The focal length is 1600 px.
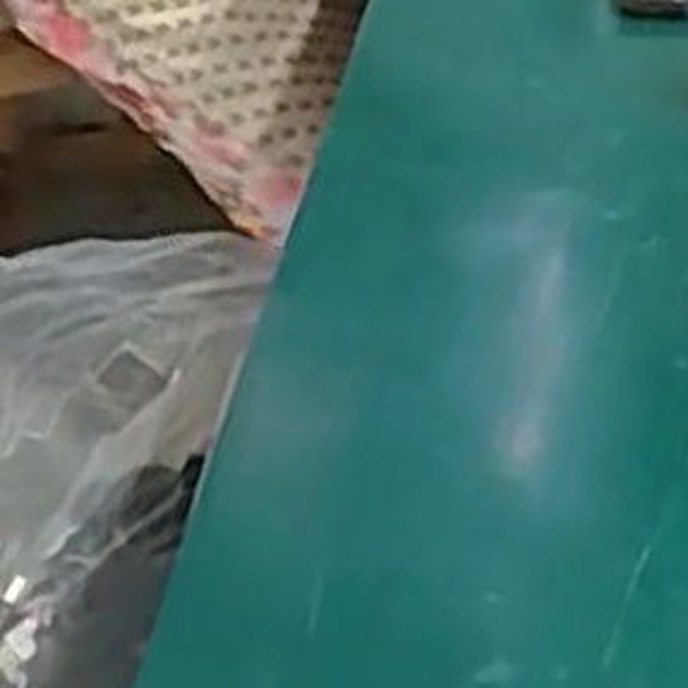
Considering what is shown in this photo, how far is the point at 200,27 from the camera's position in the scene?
0.970m

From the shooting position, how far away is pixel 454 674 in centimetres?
34.2

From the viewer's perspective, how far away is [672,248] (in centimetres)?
44.9

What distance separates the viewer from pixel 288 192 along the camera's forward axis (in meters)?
0.953

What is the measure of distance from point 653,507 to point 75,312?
1.376 ft

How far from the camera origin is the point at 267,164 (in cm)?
95.7

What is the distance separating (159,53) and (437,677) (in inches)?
27.15

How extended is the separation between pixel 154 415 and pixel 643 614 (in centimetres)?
33.8

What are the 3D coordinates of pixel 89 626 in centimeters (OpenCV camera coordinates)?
(-9.0, 10.0, 59.2)

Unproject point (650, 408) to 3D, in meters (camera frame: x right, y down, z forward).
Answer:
(0.076, 0.016, 0.398)

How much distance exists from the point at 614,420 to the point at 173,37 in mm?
631

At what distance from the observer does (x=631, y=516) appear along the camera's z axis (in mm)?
370

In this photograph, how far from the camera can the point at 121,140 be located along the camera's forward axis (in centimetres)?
157.1

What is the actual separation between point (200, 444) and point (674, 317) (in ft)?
0.836

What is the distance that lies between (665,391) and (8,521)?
0.461 metres

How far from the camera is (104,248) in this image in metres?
0.672

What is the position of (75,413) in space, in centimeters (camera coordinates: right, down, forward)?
(-13.2, 3.4, 80.7)

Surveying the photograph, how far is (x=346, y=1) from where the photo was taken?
1002 millimetres
